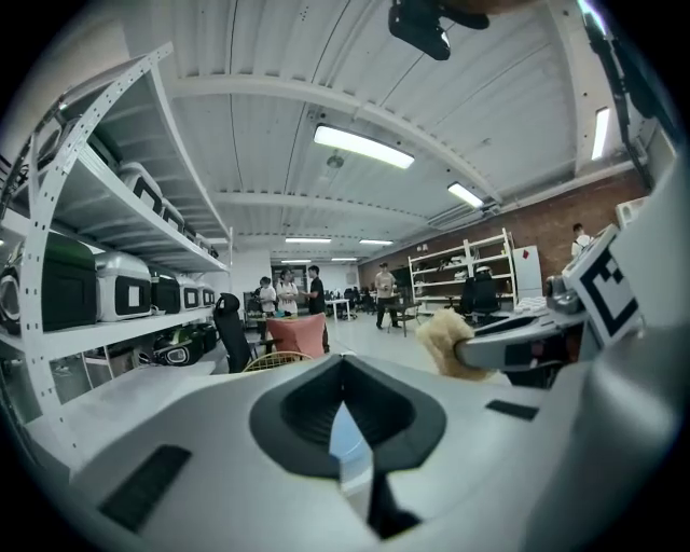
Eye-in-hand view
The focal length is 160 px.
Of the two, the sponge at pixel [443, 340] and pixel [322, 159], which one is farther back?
That's pixel [322, 159].
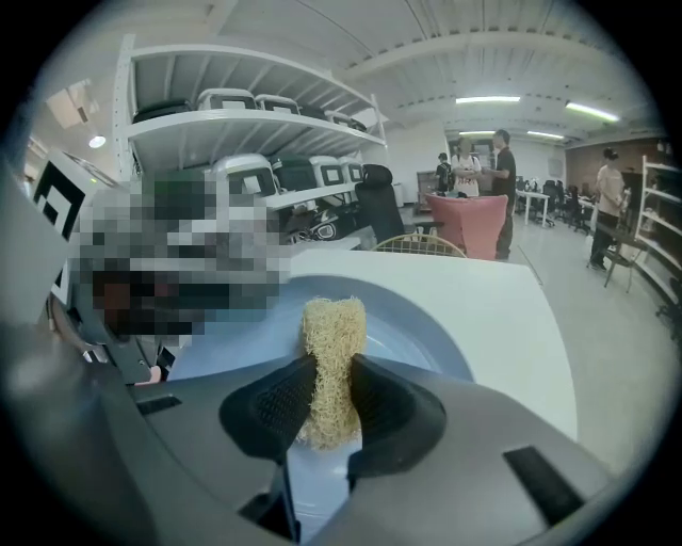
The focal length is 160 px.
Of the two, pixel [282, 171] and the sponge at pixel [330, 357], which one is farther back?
That's pixel [282, 171].
